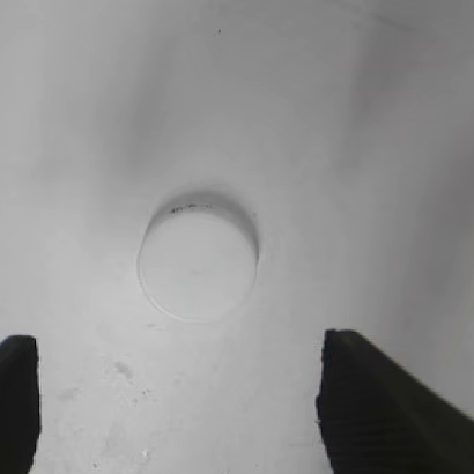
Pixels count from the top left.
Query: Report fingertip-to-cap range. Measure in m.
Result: 0.079 m
